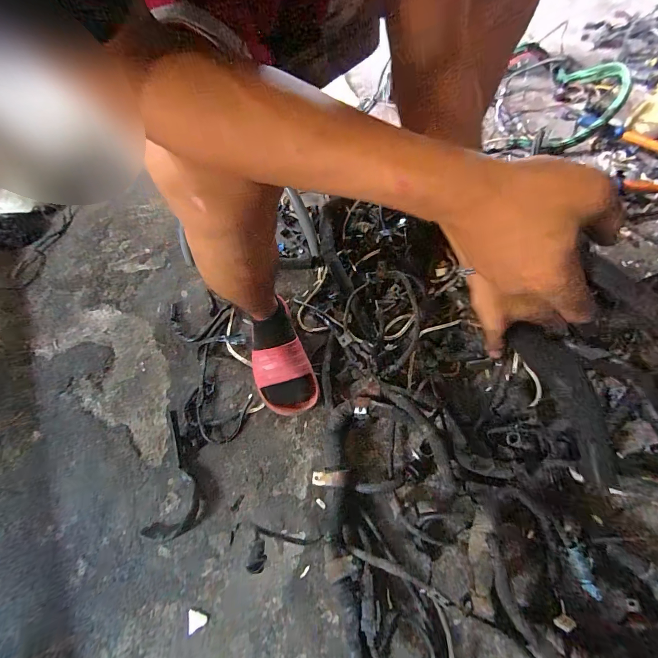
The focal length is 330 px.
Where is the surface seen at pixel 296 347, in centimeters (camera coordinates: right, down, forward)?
(-6.2, 3.1, 63.0)

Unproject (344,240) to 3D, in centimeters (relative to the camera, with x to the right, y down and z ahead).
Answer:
(3.8, -21.8, 78.7)

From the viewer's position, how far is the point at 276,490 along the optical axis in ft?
1.905

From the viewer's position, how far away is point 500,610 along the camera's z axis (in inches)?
16.99

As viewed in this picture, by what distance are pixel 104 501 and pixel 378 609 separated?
1.539 ft

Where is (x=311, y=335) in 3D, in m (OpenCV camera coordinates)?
(-0.038, 0.010, 0.722)

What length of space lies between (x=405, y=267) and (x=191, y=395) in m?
0.526

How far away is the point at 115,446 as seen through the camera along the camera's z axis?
61.3cm

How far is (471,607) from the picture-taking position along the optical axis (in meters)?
0.435

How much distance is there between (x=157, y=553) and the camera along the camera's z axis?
21.37 inches

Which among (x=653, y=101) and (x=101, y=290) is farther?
(x=653, y=101)

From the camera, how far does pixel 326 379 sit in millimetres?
636

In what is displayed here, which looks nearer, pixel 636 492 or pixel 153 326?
pixel 636 492

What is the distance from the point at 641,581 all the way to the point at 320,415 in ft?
1.681

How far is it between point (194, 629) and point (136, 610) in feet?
0.314

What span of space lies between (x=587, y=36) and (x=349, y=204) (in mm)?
1265

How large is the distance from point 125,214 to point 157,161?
76.5cm

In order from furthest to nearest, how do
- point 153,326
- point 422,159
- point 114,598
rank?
1. point 153,326
2. point 114,598
3. point 422,159

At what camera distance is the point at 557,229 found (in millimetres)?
179

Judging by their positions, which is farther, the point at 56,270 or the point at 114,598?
the point at 56,270

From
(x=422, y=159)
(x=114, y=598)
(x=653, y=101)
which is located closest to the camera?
(x=422, y=159)

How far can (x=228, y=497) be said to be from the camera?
1.876ft

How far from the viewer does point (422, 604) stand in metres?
0.491
